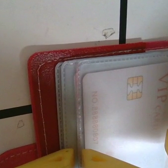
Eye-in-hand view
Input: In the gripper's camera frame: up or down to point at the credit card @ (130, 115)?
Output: up
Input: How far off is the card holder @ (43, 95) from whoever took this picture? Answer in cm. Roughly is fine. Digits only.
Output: 8
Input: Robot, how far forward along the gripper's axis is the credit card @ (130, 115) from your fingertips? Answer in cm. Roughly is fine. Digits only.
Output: 1
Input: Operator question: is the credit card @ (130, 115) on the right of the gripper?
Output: yes
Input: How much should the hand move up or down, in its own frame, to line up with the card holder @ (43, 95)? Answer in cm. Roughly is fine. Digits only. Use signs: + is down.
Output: -3
